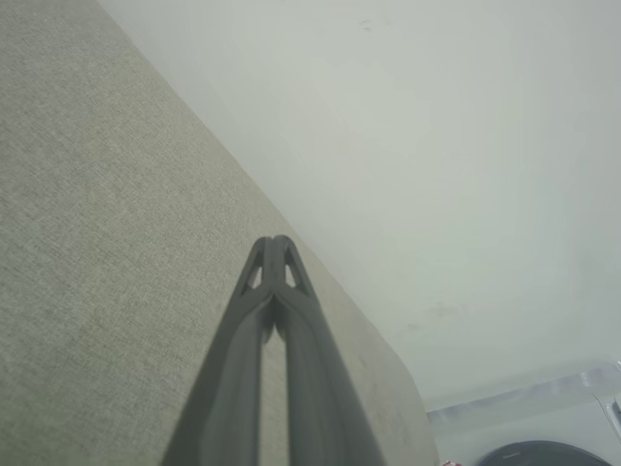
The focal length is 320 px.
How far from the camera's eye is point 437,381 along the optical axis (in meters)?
1.05

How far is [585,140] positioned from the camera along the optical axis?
0.61 m

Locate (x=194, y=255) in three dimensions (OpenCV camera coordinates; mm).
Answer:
(-92, 18, 246)

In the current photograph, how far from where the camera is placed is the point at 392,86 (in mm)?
556

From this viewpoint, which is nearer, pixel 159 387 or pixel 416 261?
pixel 159 387

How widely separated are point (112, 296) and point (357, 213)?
22.74 inches

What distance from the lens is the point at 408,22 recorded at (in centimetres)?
50.2

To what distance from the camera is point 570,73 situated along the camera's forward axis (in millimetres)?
543

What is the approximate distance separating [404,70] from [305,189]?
0.931 ft

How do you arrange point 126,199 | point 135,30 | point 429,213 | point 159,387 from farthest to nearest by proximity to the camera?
point 429,213 > point 135,30 > point 126,199 > point 159,387

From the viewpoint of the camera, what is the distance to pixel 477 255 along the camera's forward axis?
0.77 metres

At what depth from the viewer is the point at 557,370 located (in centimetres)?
100.9

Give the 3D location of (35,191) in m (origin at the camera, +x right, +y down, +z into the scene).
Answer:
(-0.150, -0.023, 0.160)

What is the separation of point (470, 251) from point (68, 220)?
778mm

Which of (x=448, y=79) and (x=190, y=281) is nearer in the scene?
(x=190, y=281)

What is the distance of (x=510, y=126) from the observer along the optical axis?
1.952 feet

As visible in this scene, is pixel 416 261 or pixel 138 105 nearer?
pixel 138 105

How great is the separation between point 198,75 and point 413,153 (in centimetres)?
42.5

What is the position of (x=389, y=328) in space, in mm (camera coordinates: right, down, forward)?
(218, 267, 916)

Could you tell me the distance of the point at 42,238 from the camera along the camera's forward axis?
0.502ft

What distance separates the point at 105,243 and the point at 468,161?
64.0 centimetres

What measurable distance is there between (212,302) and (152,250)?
0.06 m

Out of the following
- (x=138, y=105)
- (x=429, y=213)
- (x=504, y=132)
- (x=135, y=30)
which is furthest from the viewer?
(x=429, y=213)
